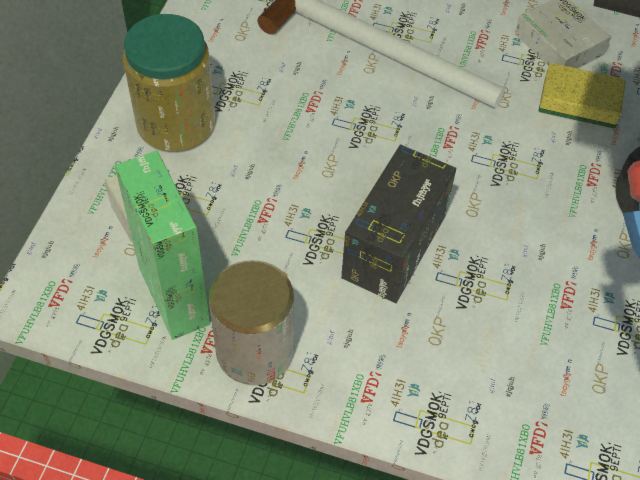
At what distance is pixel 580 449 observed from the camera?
904 mm

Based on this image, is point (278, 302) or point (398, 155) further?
point (398, 155)

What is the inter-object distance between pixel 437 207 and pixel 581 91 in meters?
0.268

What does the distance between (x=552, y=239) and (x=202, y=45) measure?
0.412 meters

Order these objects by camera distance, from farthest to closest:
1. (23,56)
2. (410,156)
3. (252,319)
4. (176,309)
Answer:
(23,56), (410,156), (176,309), (252,319)

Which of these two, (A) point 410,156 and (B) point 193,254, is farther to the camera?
(A) point 410,156

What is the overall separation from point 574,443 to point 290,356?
0.896 ft

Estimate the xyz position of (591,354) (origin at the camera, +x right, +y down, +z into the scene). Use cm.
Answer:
(26.3, 11.1, 95.8)

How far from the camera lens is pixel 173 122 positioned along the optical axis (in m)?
1.035

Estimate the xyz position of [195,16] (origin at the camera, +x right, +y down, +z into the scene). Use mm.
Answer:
(-151, -271, 1198)

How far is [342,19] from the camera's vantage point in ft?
3.830

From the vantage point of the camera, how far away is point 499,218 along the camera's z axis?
1.044m

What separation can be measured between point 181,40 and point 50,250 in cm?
25.1

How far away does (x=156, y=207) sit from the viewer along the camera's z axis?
32.76 inches

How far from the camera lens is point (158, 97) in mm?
1003

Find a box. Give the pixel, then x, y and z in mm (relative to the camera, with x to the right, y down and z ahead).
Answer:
(397, 223), at (73, -16, 934)

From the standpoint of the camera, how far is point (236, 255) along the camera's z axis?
3.314 ft

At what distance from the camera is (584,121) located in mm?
1119
